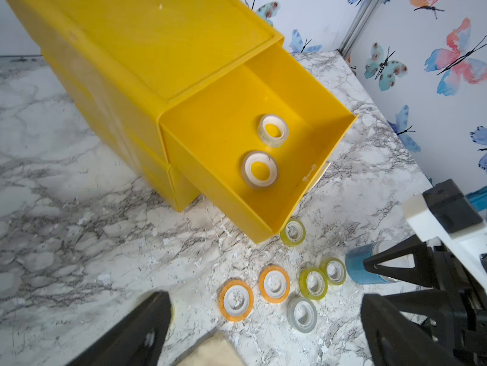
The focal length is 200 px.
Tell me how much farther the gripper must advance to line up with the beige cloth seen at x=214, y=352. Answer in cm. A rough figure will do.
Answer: about 9 centimetres
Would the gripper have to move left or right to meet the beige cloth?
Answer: left
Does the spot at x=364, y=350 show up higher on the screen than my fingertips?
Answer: no
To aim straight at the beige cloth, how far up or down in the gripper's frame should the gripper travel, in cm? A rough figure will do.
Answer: 23 centimetres down
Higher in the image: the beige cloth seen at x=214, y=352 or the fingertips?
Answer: the fingertips
